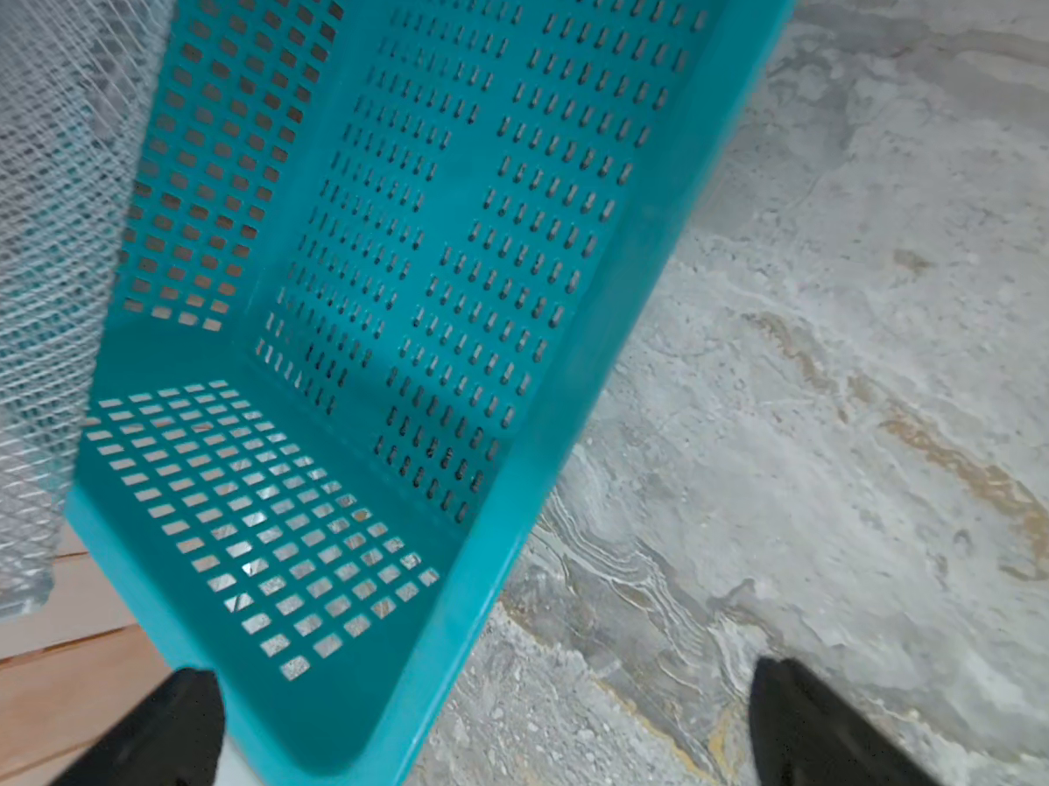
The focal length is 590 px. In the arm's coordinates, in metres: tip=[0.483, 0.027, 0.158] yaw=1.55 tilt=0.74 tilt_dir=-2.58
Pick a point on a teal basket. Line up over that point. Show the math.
Teal basket: at (479, 18)
Where the gripper would land: (665, 527)
Gap right in the image ≈ -0.075 m
Gap up in the image ≈ 0.214 m
Image right, in the arm's axes = (cos(yaw), sin(yaw)) = (cos(1.55), sin(1.55)) = (0.021, 1.000)
Image up, in the arm's axes = (-sin(yaw), cos(yaw)) = (-1.000, 0.021)
Move = gap right × image right + gap up × image up = -0.075 × (0.021, 1.000) + 0.214 × (-1.000, 0.021) = (-0.216, -0.071) m
New position = tip + move = (0.483, 0.027) + (-0.216, -0.071) = (0.267, -0.044) m
Length of the move = √((-0.216)² + (-0.071)²) = 0.227 m
Lined up to begin with (within 0.02 m)? 0.227 ≥ 0.02, so no
